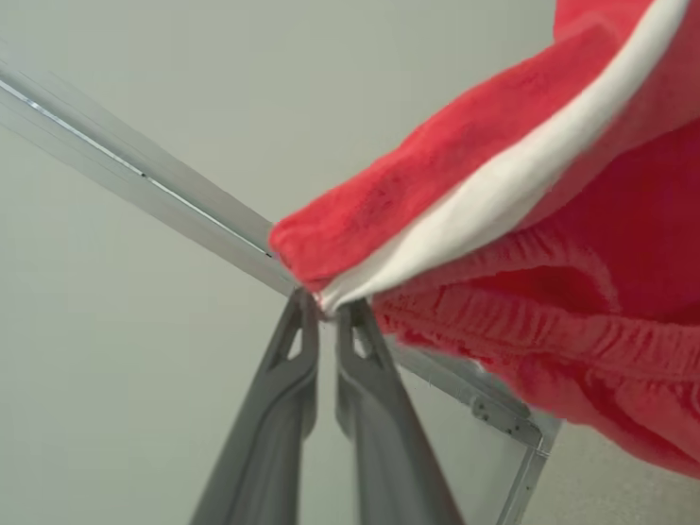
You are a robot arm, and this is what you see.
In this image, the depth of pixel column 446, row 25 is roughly 73.9 centimeters.
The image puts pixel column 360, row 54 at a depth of 66.8 centimeters.
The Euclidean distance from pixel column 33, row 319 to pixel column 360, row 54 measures 54.6 centimeters.
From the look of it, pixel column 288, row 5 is 61.7 centimeters from the camera.
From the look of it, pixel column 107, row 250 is 51.3 centimeters from the camera.
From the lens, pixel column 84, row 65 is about 51.3 centimeters away.
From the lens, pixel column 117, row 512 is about 51.9 centimeters away.
